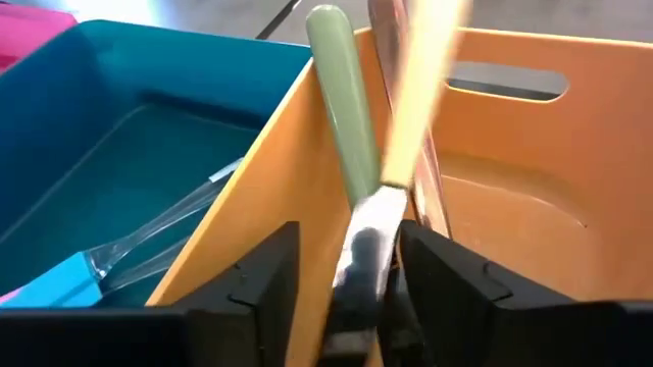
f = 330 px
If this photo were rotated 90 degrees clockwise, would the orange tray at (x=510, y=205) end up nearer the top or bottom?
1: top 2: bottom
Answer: 2
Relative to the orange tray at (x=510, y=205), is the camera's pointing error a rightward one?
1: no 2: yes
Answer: 1
